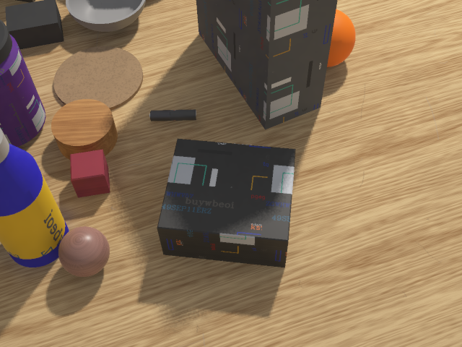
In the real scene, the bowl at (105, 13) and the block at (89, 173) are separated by 9.4 inches, point to point.
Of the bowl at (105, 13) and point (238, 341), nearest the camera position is point (238, 341).
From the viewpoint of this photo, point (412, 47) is 24.5 inches away.
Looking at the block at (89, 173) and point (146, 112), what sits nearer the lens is the block at (89, 173).
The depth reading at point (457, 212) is 19.9 inches.
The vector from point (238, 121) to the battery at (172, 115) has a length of 2.5 inches.
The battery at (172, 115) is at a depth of 22.2 inches.
